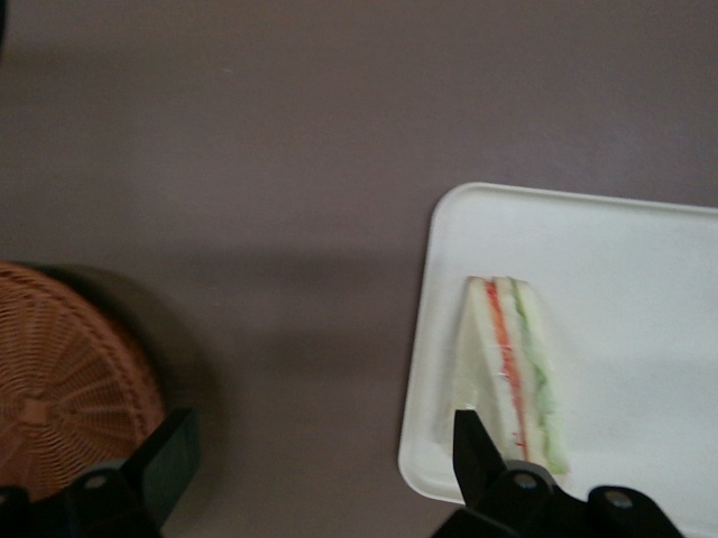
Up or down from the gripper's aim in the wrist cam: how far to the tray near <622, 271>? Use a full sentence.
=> For the arm to point straight at the tray near <622, 271>, its up/down shift in the gripper's own frame is 1.0 in up.
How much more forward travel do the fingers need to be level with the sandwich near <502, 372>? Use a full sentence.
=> The gripper's remaining advance to be level with the sandwich near <502, 372> is 5.0 in.
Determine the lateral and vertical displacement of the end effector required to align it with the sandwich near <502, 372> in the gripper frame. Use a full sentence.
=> The in-plane displacement from the gripper axis to the sandwich near <502, 372> amounts to 4.3 in to the right and 1.4 in down.
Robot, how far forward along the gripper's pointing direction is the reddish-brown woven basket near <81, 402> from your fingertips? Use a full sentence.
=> Ignoring sideways offset, the reddish-brown woven basket near <81, 402> is ahead of the fingertips along the gripper's axis by 8.7 in.
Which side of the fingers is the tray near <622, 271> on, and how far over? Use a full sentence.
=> To be in line with the tray near <622, 271>, the fingertips should slide 8.4 in to the right.
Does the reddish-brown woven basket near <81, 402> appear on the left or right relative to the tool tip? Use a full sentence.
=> With the gripper as reference, the reddish-brown woven basket near <81, 402> sits to the left.
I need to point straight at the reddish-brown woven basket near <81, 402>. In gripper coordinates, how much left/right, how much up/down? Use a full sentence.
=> The alignment correction needed for the reddish-brown woven basket near <81, 402> in the gripper's own frame is 9.6 in to the left and 4.1 in down.
